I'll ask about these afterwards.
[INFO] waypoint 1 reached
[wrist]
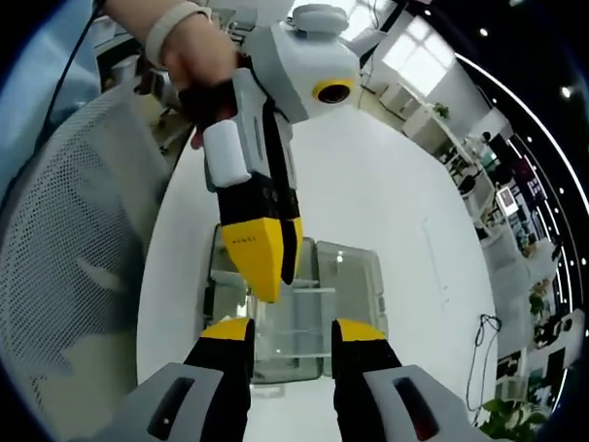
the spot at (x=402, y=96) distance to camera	340cm
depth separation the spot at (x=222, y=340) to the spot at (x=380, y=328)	16cm
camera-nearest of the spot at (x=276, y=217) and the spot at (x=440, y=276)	the spot at (x=276, y=217)
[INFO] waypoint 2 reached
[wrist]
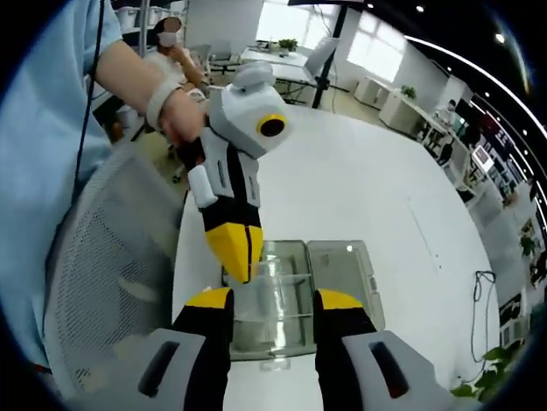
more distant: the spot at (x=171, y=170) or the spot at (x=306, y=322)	the spot at (x=171, y=170)
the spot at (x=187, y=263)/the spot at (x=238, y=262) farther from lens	the spot at (x=187, y=263)
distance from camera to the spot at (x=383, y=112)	292cm
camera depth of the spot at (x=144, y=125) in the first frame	18cm
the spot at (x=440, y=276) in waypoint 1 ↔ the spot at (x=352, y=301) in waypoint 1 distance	32cm
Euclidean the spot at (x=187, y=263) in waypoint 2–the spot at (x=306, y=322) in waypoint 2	20cm
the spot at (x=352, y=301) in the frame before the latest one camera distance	25cm
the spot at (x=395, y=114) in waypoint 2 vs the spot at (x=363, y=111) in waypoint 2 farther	the spot at (x=363, y=111) in waypoint 2
